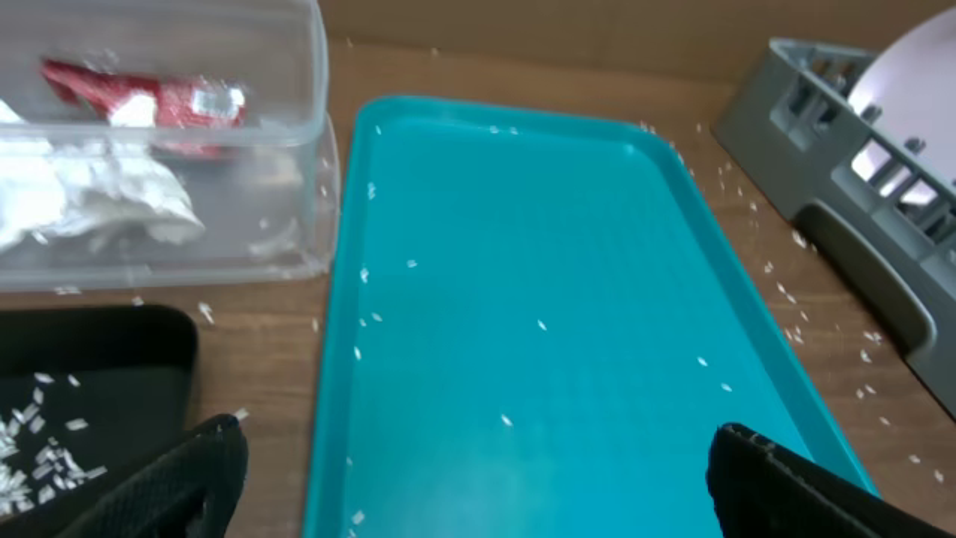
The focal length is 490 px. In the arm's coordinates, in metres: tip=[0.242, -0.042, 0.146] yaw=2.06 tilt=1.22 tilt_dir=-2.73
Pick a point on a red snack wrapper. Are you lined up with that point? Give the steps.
Red snack wrapper: at (197, 102)
Where the gripper would land if it went straight down: below the image
Offset right in the image ~ -0.185 m
Offset up in the image ~ 0.288 m
Image right, in the arm's axes = (cos(yaw), sin(yaw)) = (cos(2.06), sin(2.06)) = (-0.470, 0.883)
Image up, in the arm's axes = (-sin(yaw), cos(yaw)) = (-0.883, -0.470)
Move = offset right * image right + offset up * image up = -0.185 * (-0.470, 0.883) + 0.288 * (-0.883, -0.470) = (-0.167, -0.299) m
New position = tip + move = (0.242, -0.042) + (-0.167, -0.299) = (0.075, -0.341) m
Distance to move = sqrt((-0.167)**2 + (-0.299)**2) = 0.342 m
Lined up (within 0.02 m)? 0.342 >= 0.02, so no
